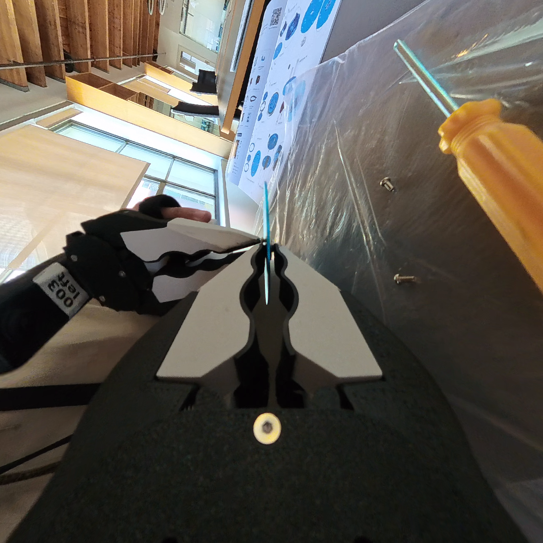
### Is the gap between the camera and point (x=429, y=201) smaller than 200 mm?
yes

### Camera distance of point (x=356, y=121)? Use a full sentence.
The distance from the camera to point (x=356, y=121) is 150 mm.

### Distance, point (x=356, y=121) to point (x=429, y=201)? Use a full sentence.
The distance of point (x=356, y=121) from point (x=429, y=201) is about 89 mm.

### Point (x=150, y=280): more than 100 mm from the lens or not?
yes

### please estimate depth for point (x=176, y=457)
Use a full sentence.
From where the picture was taken, point (x=176, y=457) is about 45 mm away.

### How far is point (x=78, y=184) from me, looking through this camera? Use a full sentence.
The scene depth at point (x=78, y=184) is 2461 mm.

